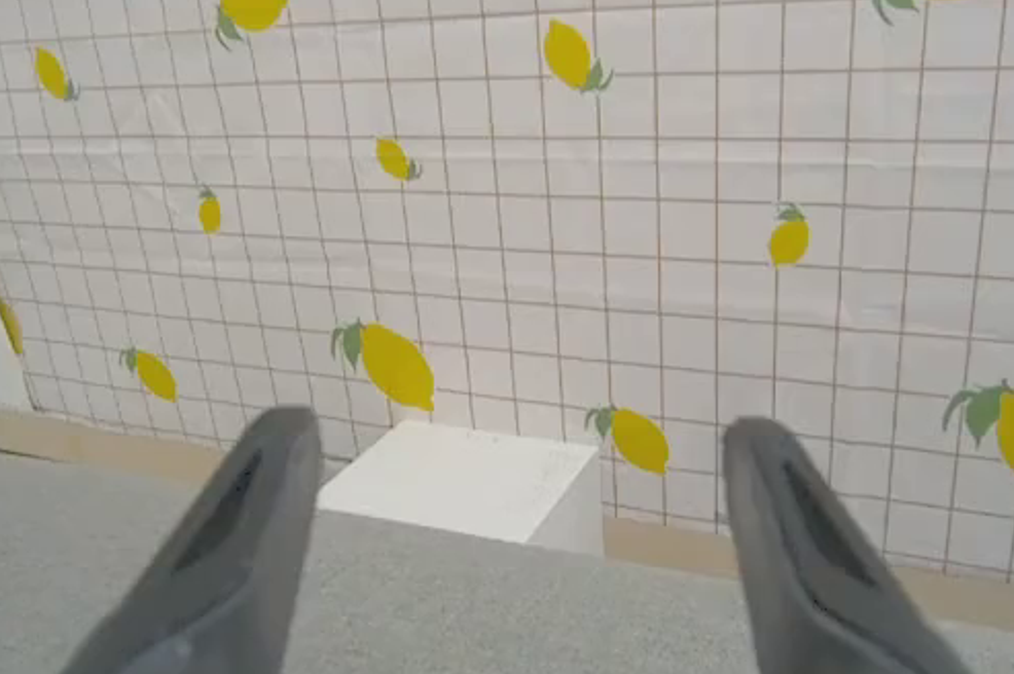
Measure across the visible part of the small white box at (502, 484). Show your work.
Physical size ≈ 24.0 cm
Opposite edges: (349, 463), (601, 499)
Size in pixels = √((601 − 349)² + (499 − 463)²) = 255 px
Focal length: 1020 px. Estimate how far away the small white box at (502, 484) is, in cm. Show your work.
Distance = focal length × physical size / size in pixels = 1020 × 24.0 / 255 = 96.0 cm
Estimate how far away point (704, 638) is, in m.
0.36
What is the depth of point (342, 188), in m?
0.97
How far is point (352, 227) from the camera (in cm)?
98.4
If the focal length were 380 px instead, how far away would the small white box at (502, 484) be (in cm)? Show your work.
Distance = focal length × physical size / size in pixels = 380 × 24.0 / 255 = 35.8 cm
